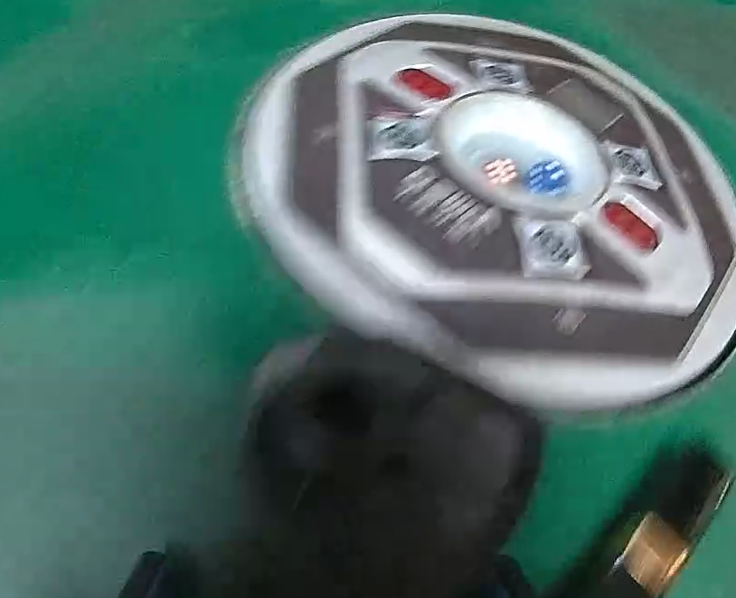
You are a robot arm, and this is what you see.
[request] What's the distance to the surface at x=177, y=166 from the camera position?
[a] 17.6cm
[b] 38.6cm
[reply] a
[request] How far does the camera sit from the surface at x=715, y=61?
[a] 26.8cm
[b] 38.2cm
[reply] a
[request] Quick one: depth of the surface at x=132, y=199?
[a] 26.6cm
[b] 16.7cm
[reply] b
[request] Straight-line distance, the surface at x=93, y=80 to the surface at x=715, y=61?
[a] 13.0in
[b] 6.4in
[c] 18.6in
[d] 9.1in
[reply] a
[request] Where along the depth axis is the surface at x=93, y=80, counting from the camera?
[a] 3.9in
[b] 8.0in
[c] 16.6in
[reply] b
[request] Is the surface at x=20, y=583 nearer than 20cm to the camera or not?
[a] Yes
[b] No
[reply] a
